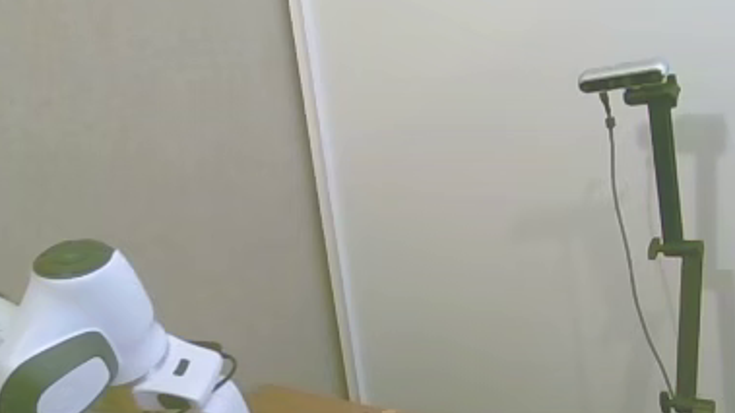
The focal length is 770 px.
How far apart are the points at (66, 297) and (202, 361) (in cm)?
16.1
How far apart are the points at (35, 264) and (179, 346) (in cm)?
16.6
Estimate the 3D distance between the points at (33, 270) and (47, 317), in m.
0.048
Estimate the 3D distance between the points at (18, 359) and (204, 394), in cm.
17.8
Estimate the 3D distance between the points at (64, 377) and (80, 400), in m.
0.031
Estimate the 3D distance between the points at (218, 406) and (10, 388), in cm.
20.2
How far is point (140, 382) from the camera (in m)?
0.749
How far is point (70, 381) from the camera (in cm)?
66.6
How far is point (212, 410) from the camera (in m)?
0.772
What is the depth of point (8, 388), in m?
0.639
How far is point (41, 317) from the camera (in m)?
0.661
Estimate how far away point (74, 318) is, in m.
0.672
